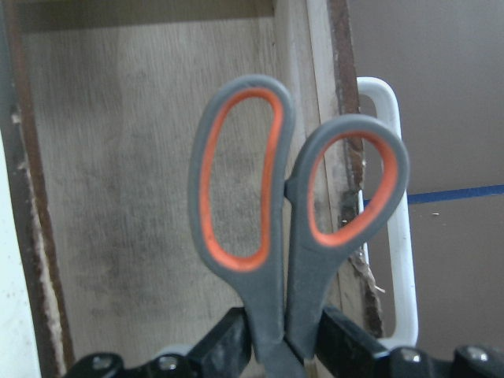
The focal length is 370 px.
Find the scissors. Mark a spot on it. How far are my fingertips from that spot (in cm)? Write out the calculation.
Where the fingertips would meet: at (280, 321), depth ≈ 16.0 cm
Scissors: at (284, 334), depth ≈ 13.8 cm
Ahead = object depth - fingertip depth = 13.8 - 16.0 = -2.2 cm
Right of the fingertips ≈ 0.0 cm
Down from the fingertips ≈ -0.3 cm
Total distance = sqrt(ahead^2 + right^2 + down^2) = sqrt((-2.2)^2 + 0.0^2 + (-0.3)^2) = 2.2 cm
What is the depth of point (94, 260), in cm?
22.2
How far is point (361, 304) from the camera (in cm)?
18.0
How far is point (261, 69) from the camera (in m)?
0.232
